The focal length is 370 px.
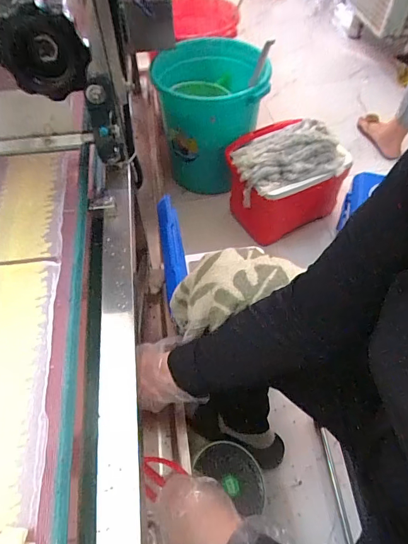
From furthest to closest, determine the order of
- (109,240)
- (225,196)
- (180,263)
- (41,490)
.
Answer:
(225,196) > (180,263) > (109,240) > (41,490)

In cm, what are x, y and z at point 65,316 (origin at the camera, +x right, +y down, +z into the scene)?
(-16.1, 5.2, 42.6)

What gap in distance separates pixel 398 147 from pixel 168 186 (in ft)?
2.597

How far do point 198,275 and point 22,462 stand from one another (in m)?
0.278

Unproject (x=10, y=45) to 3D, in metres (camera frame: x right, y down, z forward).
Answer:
(-0.135, -0.158, 0.265)

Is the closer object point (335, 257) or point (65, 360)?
point (335, 257)

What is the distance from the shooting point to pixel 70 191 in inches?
21.33

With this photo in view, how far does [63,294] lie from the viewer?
17.30 inches

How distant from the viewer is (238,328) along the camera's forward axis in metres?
0.450

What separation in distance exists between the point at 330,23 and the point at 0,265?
242.1cm

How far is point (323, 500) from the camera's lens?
737mm

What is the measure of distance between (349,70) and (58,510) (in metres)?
1.919

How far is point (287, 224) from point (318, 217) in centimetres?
10.8

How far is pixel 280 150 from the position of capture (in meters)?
0.953

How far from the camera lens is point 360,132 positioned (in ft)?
4.620

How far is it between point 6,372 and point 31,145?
1.034 ft

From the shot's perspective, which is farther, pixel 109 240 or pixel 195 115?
pixel 195 115

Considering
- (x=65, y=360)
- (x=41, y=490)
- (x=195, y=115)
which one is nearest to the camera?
(x=41, y=490)

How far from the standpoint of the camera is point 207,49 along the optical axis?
1125 millimetres

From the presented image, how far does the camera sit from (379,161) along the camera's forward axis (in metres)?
1.277

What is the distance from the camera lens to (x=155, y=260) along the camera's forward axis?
39.05 inches

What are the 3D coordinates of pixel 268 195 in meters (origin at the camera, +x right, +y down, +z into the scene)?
(0.169, -0.201, 0.977)

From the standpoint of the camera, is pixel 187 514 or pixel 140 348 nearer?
pixel 187 514
